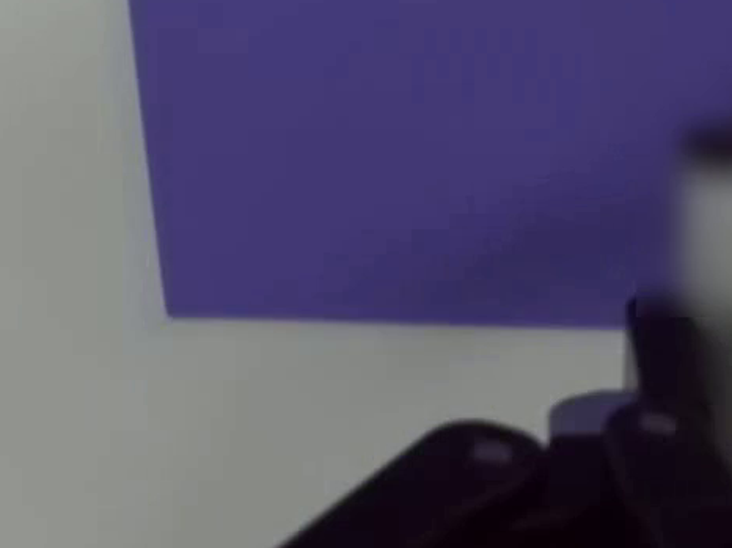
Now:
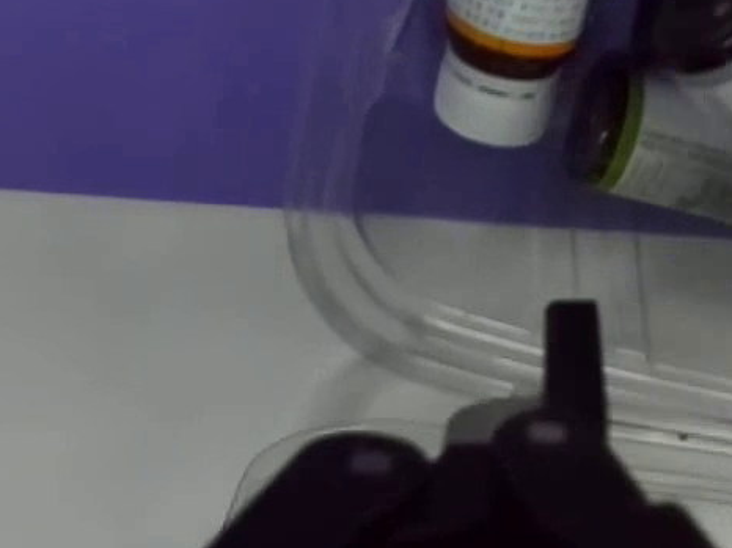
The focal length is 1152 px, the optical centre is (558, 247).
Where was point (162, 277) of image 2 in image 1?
hidden
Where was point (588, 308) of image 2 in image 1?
on the gripper
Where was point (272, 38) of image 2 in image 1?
out of view
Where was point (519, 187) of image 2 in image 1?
out of view
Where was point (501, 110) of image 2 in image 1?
out of view
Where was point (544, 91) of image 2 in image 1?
out of view
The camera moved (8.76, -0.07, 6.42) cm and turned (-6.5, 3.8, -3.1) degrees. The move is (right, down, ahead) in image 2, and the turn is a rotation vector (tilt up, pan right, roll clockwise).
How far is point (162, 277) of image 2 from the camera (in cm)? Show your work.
In image 1: hidden, so can't triangulate
Estimated depth ~ 24.7 cm
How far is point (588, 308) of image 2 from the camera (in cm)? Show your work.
In image 1: it moves with the camera, so can't triangulate
Estimated depth ~ 16.0 cm
